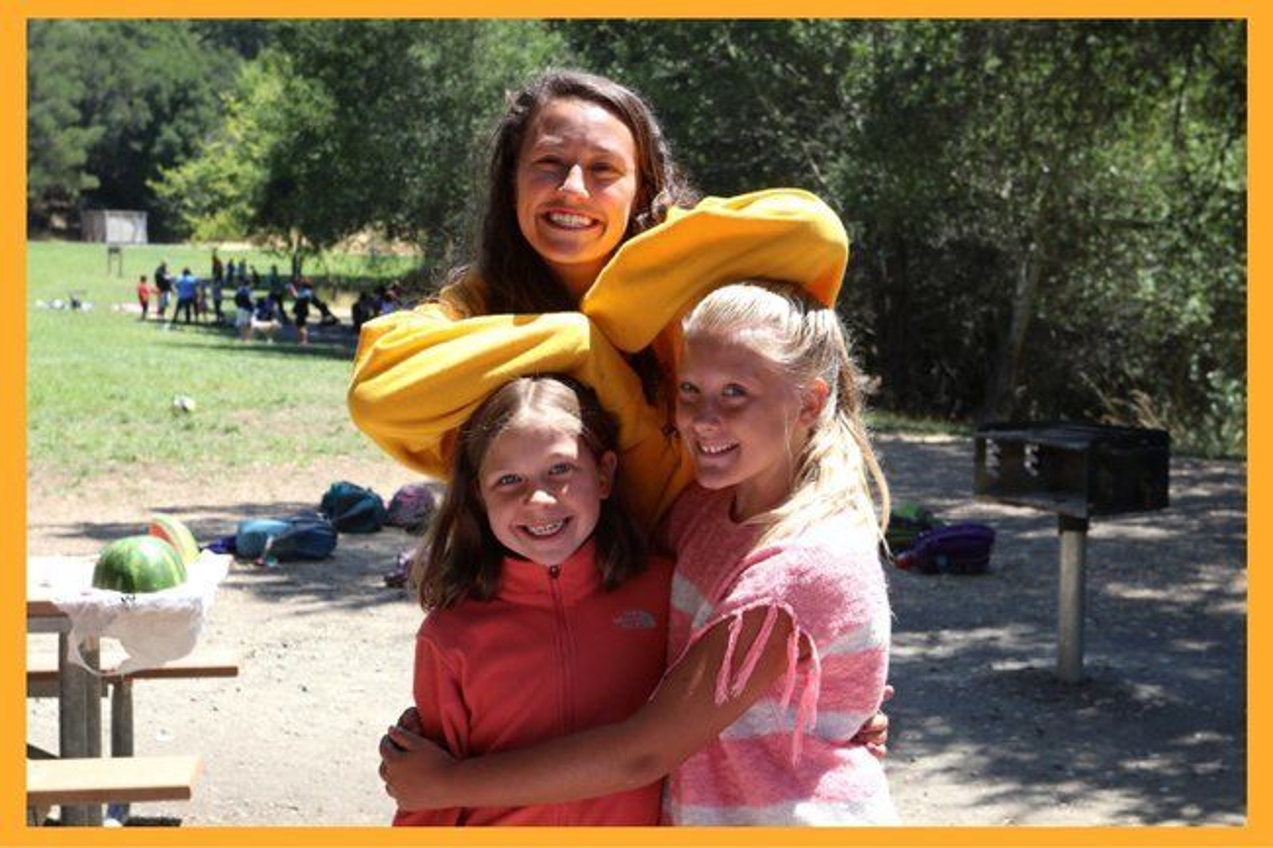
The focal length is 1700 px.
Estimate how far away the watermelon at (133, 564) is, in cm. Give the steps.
Edges: (93, 570), (186, 570)
True size ≈ 27.5 cm
Size in pixels = 186 - 93 = 93 px
Depth = focal length * true size / size in pixels = 1700 * 27.5 / 93 = 502.7 cm
